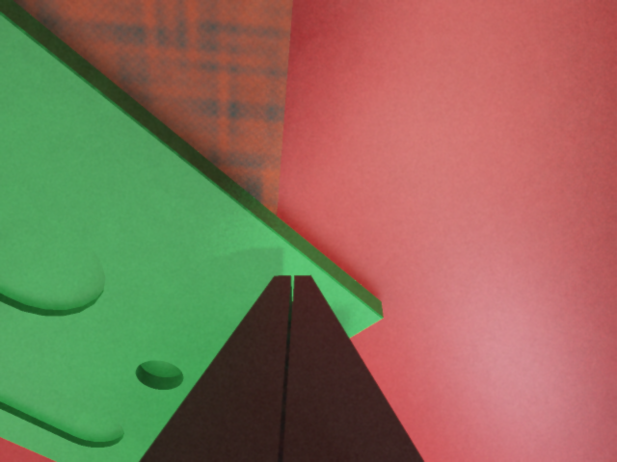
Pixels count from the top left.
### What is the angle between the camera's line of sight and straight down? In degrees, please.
38 degrees

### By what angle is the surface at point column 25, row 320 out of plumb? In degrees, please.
90 degrees

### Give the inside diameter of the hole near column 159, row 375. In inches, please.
0.8 inches

